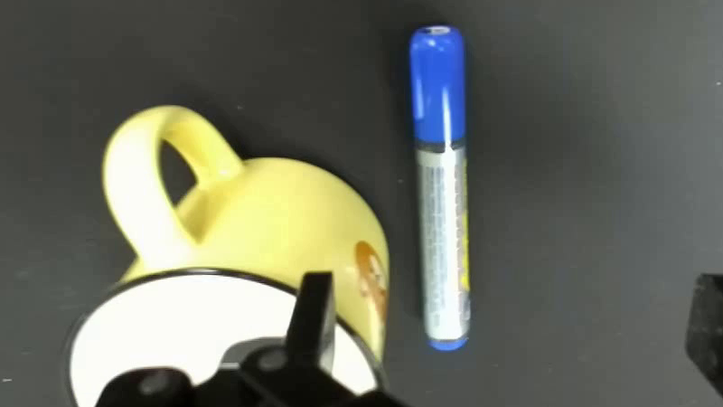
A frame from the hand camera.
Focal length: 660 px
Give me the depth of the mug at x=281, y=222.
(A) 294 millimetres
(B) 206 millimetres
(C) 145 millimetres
B

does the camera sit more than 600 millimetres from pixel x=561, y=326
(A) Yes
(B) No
B

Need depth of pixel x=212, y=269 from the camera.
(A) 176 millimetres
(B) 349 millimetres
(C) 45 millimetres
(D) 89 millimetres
A

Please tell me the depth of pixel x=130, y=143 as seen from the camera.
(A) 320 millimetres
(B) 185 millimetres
B

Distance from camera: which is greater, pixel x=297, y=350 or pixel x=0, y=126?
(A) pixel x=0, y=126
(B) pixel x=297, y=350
A

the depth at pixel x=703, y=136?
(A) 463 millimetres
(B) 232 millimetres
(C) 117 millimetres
B

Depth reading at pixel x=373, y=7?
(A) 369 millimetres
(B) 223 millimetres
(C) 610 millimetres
B

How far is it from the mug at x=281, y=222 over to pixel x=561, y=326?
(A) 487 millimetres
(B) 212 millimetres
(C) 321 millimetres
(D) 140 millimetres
D

